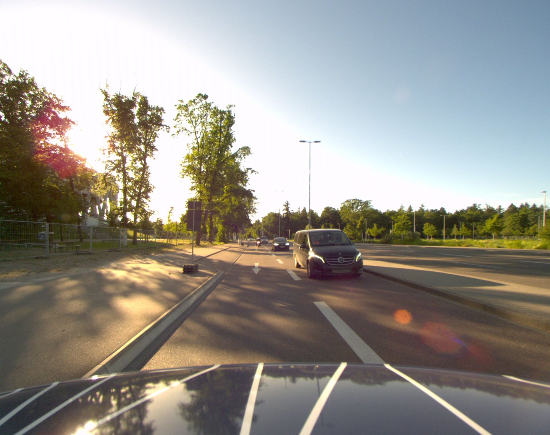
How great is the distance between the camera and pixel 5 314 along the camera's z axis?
4378mm

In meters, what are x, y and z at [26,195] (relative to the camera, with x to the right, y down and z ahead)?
(-24.16, -2.12, 22.78)

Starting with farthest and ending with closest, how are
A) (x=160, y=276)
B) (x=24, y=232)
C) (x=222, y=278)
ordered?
1. (x=24, y=232)
2. (x=222, y=278)
3. (x=160, y=276)

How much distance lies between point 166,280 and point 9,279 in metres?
5.19

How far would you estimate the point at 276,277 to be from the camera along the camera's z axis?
398 inches

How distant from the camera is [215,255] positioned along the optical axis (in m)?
21.2

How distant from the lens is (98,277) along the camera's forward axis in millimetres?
8690

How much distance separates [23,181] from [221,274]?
25.2m

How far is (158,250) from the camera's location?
78.1ft

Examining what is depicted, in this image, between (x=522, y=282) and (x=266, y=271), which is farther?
(x=266, y=271)

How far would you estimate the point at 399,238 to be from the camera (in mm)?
46318

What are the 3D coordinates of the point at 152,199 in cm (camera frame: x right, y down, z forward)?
(-1755, -241, 3425)

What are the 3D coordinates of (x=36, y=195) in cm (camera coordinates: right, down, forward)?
(-2410, -223, 2367)

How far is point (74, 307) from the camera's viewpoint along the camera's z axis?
498cm

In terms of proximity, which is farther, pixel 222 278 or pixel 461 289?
pixel 222 278

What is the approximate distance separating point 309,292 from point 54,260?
14.1m

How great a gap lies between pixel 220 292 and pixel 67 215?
82.2ft

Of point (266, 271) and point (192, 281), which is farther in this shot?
point (266, 271)

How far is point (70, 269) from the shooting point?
10375 millimetres

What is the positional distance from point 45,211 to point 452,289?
35859 mm

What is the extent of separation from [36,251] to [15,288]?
1529 centimetres

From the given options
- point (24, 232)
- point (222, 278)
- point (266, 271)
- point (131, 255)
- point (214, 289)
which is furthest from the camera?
point (24, 232)

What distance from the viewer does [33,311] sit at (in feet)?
15.3
